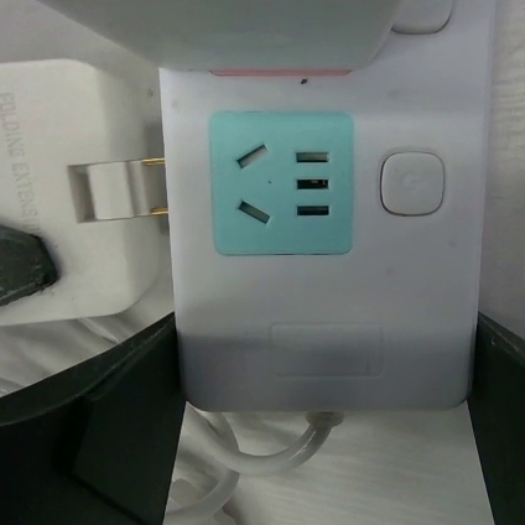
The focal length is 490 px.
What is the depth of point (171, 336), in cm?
12.4
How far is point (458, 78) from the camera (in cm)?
11.0
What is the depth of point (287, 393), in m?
0.127
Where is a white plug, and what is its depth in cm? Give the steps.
Position in the image: (35, 143)
Edges: (36, 62), (54, 319)
Apparent size = sqrt((54 - 36)^2 + (319 - 62)^2) = 258 px
Physical size ≈ 6.3 cm
Depth = focal length * physical size / apparent size = 490 * 6.3 / 258 = 12.0 cm
